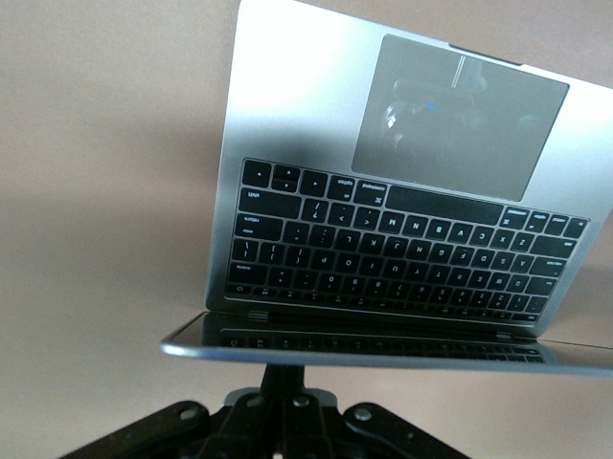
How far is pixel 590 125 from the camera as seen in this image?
0.850 feet

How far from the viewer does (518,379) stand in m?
0.363

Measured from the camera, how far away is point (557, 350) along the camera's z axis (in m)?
0.313

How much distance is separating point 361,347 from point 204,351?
0.113m

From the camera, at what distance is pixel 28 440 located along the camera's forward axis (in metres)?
0.306

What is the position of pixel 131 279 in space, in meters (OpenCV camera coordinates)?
(-0.126, 0.033, 0.262)

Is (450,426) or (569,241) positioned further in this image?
(450,426)

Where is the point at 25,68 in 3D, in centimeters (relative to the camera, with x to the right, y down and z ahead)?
(-15.7, -9.1, 20.3)

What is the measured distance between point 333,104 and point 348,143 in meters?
0.026

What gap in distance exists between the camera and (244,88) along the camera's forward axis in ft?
0.715

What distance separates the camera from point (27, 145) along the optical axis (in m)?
0.219

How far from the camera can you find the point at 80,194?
234 mm

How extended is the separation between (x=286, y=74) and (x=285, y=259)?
0.123m

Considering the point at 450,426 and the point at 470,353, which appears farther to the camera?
the point at 450,426

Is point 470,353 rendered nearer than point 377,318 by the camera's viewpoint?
Yes

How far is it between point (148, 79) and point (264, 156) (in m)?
0.079

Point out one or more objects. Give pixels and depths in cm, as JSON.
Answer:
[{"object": "keyboard", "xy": [402, 252], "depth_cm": 27.8}]

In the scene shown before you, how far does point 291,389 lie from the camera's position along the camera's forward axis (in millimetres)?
128
